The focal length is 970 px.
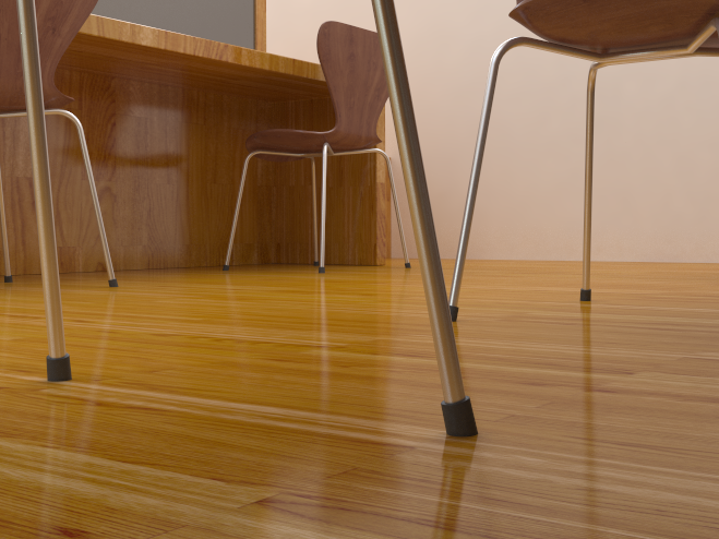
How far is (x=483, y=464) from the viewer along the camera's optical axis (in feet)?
1.54

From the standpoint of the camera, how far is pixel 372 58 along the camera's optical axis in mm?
2762

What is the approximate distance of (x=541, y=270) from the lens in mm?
2719

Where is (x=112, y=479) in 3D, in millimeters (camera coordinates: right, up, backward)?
(-112, -96, -454)

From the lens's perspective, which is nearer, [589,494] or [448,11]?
[589,494]

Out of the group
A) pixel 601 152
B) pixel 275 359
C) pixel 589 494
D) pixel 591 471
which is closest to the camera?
pixel 589 494

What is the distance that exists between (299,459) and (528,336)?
577 millimetres

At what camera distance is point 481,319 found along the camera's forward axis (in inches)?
48.4

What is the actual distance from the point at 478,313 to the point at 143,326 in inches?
17.3

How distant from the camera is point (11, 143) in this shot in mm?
2576

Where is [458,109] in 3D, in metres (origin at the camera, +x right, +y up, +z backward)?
(0.39, 0.63, -3.78)

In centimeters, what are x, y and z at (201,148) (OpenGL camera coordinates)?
(-50, 38, -310)

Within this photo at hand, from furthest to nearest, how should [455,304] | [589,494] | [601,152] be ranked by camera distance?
[601,152] → [455,304] → [589,494]

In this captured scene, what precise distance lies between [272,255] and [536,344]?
97.3 inches

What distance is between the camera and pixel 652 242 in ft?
10.9

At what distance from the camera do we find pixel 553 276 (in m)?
2.33

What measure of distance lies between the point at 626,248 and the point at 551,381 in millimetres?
2787

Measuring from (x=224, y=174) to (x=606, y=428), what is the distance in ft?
8.96

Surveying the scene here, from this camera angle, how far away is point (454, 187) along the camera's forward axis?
3810mm

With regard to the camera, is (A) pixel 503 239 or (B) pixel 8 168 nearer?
(B) pixel 8 168

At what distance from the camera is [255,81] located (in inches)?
113

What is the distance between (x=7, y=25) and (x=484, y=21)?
7.36 ft

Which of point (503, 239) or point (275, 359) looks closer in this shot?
point (275, 359)
